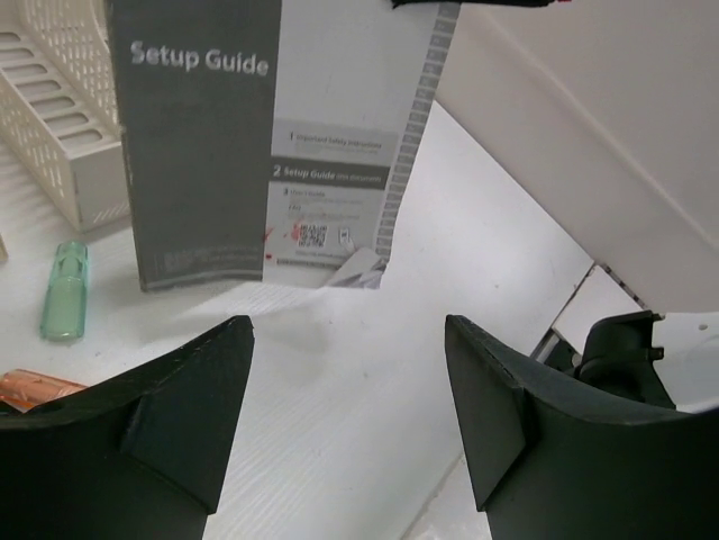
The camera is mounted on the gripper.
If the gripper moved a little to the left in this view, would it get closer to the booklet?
yes

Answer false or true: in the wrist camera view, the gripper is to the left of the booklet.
false

